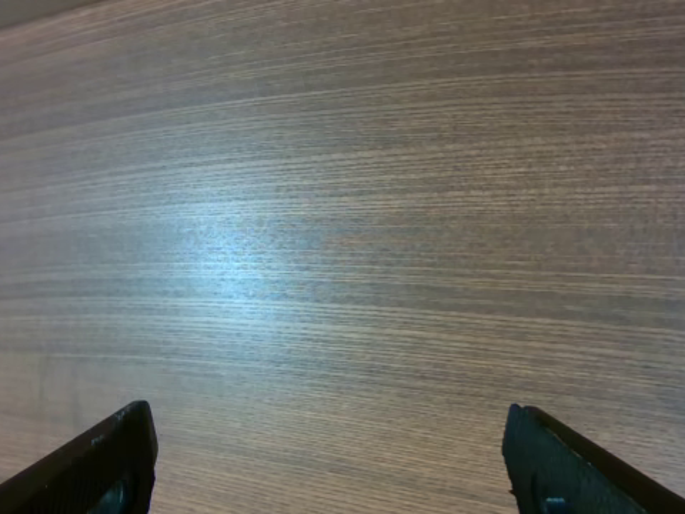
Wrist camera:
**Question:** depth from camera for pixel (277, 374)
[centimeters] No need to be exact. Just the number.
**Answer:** 29

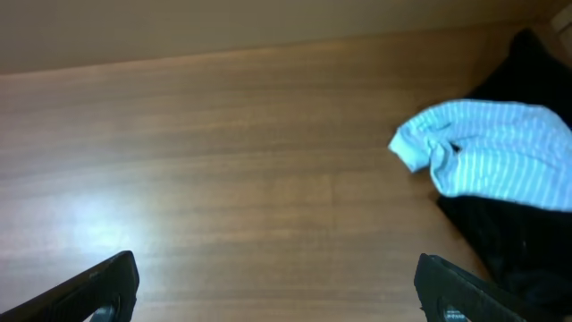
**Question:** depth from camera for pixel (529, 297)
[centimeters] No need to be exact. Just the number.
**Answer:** 37

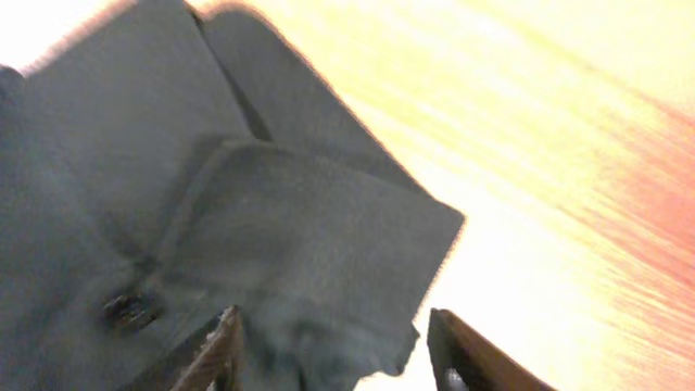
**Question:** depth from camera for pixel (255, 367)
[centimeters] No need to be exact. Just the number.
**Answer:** 16

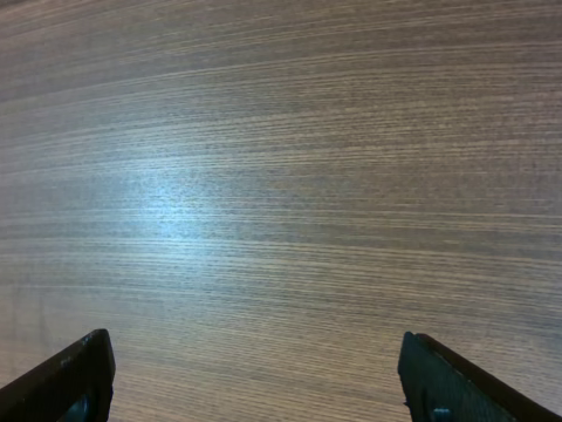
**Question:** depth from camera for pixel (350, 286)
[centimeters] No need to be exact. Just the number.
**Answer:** 26

